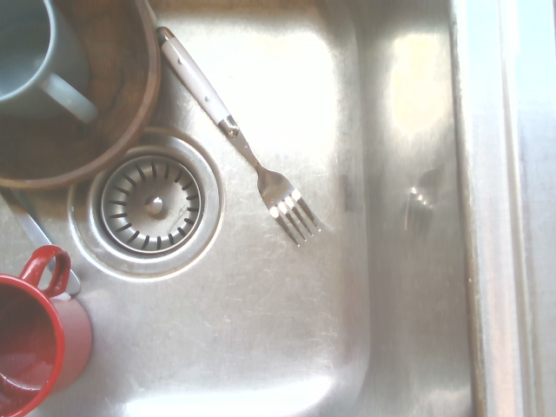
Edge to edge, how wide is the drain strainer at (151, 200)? 7.8 cm
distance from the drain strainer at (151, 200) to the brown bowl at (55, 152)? 8.0 cm
